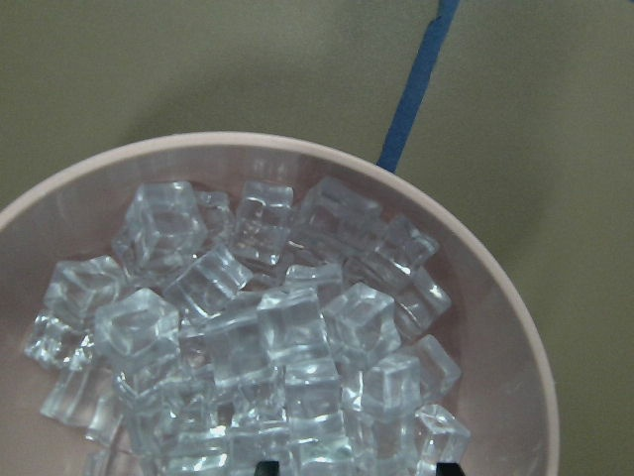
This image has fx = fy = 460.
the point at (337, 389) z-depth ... 17.2 cm
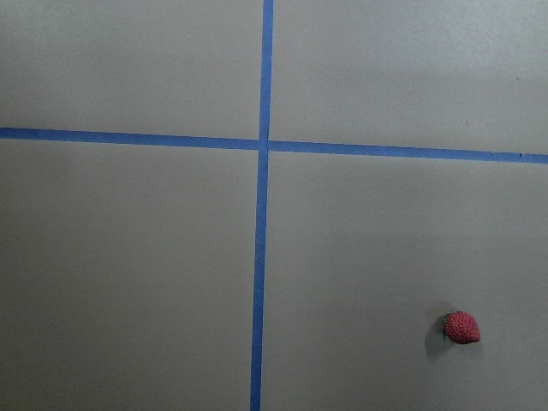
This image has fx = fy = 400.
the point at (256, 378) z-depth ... 38.4 cm
